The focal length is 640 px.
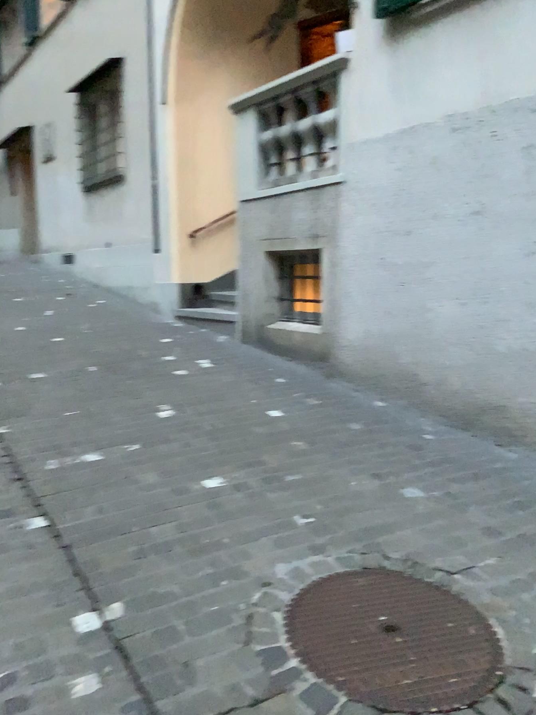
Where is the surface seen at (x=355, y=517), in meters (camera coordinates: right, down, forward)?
(0.40, 0.74, 2.94)

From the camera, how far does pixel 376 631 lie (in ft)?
7.07

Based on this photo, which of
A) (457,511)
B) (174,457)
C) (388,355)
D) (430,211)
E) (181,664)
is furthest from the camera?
(388,355)

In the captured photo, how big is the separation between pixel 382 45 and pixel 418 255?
1552 millimetres

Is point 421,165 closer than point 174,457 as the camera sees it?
No

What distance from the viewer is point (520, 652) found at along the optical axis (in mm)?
2090

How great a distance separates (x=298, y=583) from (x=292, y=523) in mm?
464

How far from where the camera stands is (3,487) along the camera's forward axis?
10.2 ft

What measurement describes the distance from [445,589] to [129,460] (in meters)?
1.80

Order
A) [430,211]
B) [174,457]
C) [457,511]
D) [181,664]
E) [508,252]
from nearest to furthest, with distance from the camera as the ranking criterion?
[181,664] < [457,511] < [174,457] < [508,252] < [430,211]

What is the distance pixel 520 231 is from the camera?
3.73 meters

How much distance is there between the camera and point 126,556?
2.56 m

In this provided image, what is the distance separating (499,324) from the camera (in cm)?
388

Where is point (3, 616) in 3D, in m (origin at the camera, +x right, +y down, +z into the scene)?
(-0.88, 0.86, 2.12)

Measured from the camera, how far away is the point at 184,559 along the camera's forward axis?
255 centimetres

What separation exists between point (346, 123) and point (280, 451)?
9.08 ft

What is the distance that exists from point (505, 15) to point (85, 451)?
137 inches

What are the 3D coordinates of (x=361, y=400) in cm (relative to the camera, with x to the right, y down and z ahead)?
(68, 31, 465)

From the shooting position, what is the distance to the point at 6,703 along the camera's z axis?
176cm

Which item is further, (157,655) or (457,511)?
(457,511)

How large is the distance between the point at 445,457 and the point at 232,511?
1397 mm

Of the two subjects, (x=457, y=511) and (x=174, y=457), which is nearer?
(x=457, y=511)

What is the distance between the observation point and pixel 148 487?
3171 mm
